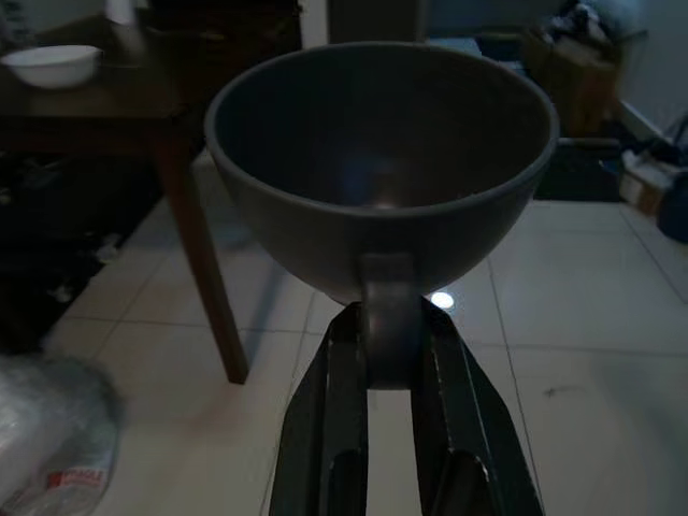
Is it the case that pixel (45, 496) is closer to the camera than pixel (333, 282)? Write 1 for yes and 0 for no.
0
I want to know how far pixel (218, 101) is from the camera. (Unit: mm) Leave out the unit.
122
Need the camera-distance difference: pixel (305, 109) minus pixel (436, 285). (Unit: mm) Leave out the unit.
40
How far are pixel (238, 127) and pixel (519, 88) from each other? (Unit: mm) Leave out the unit.
82
Depth reading at pixel (519, 88)? (Unit: mm) Leave out the unit.
123
Quick one: depth of pixel (238, 127)? (Unit: mm) Leave out the unit.
132
